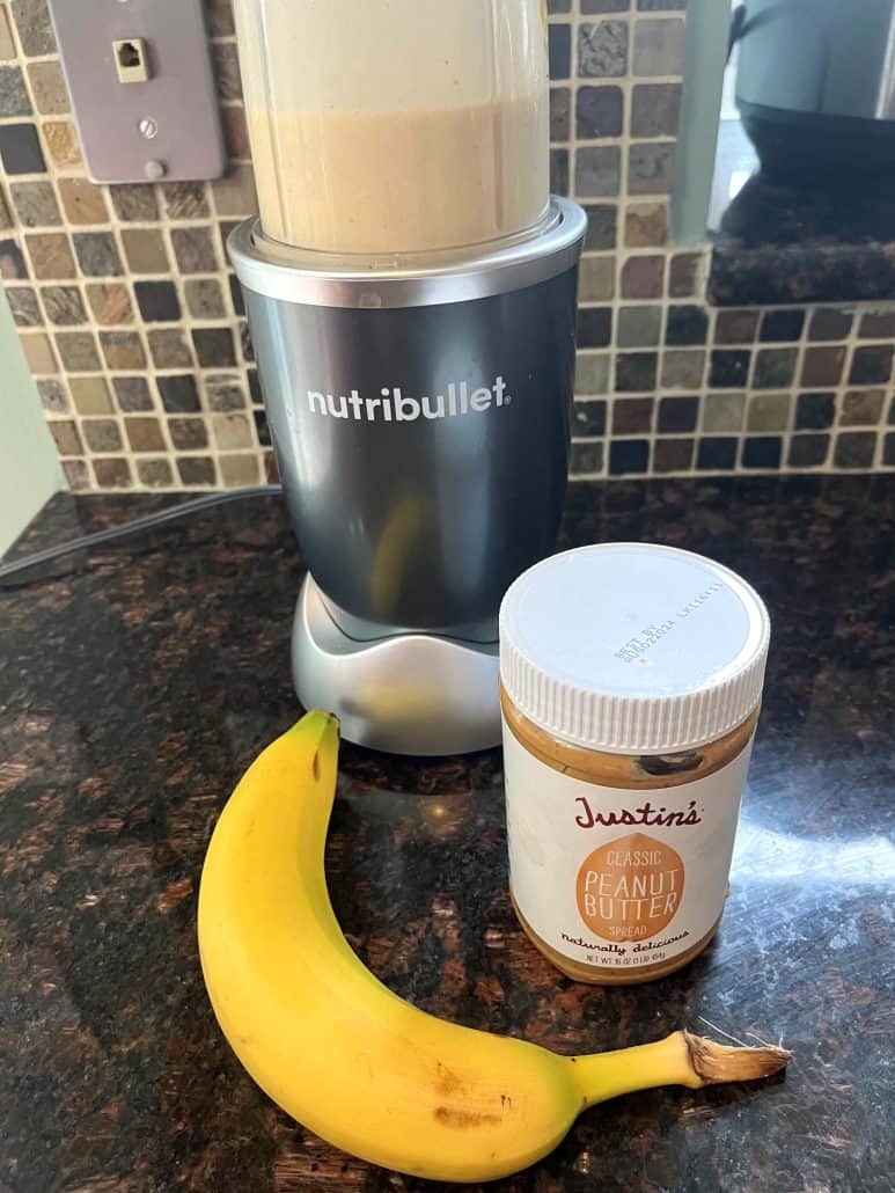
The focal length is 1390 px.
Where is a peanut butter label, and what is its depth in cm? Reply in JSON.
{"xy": [618, 860], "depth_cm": 46.6}
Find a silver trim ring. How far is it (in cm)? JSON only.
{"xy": [405, 278], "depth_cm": 49.6}
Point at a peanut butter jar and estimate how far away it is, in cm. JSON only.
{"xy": [625, 751], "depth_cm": 44.6}
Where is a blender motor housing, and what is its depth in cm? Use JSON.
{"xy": [416, 461], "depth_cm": 53.6}
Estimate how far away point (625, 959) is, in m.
0.49
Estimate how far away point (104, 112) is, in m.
0.68
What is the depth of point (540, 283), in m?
0.52
